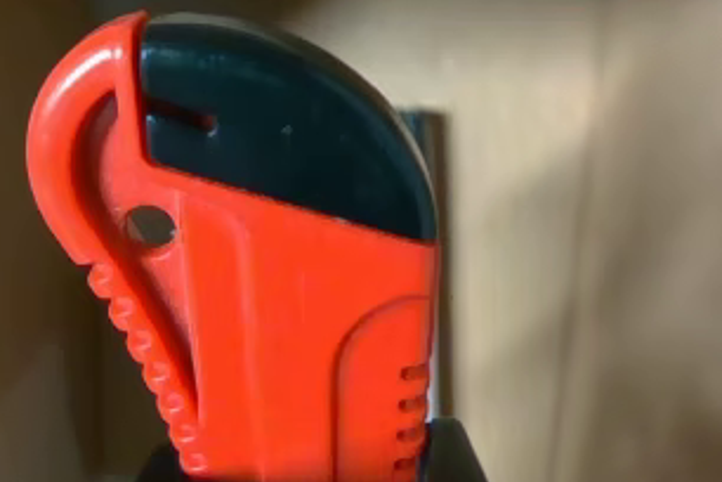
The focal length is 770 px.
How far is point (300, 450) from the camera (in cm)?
7.4
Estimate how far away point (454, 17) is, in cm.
19.3
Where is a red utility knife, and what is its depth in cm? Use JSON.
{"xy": [204, 124], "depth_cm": 6.7}
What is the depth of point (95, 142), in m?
0.069
